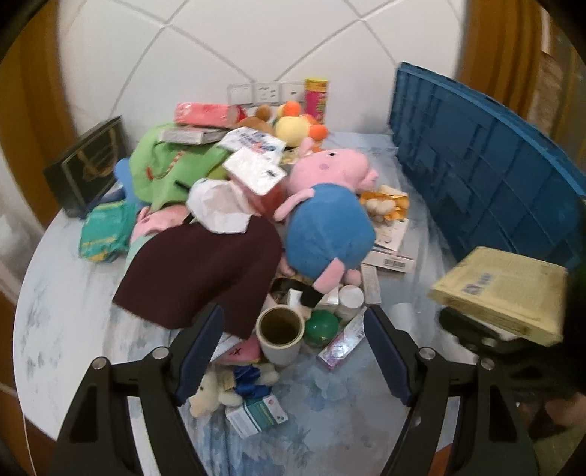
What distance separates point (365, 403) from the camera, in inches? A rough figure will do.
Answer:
9 inches
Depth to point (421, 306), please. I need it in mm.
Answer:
315 millimeters
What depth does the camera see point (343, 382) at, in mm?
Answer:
247 millimeters
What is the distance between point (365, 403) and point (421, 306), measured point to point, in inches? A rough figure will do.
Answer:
7 inches
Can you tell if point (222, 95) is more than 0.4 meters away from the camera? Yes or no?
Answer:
Yes
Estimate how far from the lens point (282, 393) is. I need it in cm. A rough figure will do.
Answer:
24 centimeters
